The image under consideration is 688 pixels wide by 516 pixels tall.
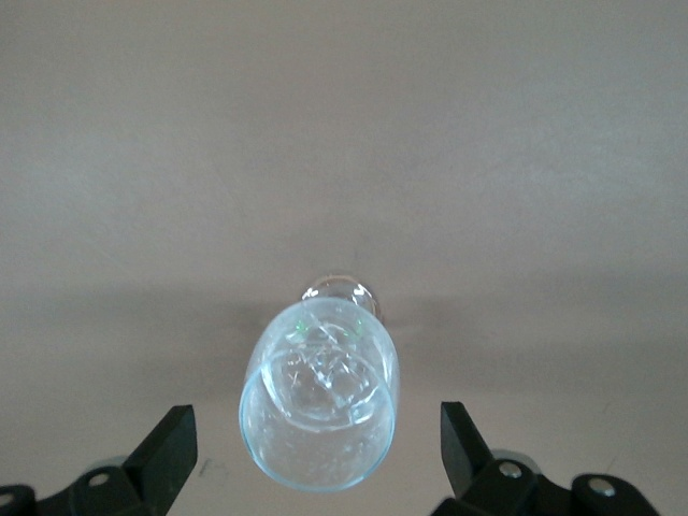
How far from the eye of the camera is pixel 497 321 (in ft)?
1.178

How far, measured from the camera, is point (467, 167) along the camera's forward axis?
13.74 inches

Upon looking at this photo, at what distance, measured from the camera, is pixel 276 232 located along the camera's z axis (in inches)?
14.11

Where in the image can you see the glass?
(318, 414)

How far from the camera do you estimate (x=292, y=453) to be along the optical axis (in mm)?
183

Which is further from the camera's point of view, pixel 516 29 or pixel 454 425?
pixel 516 29

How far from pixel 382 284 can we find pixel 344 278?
3.3cm

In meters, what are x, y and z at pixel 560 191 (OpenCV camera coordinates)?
(0.180, -0.057, 0.348)

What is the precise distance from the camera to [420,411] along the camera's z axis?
1.206ft

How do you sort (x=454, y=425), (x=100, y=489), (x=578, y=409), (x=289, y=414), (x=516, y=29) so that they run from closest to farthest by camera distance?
(x=100, y=489)
(x=454, y=425)
(x=289, y=414)
(x=516, y=29)
(x=578, y=409)

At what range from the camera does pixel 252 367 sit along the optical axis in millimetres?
198

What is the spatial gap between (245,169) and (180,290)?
0.121m

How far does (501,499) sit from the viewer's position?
0.094 meters

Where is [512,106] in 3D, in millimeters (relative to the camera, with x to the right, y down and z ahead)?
(138, -127, 344)

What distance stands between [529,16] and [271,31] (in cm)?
21.3

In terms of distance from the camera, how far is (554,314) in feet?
1.171

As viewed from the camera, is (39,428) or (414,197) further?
(39,428)

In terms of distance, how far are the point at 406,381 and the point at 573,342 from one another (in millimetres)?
148
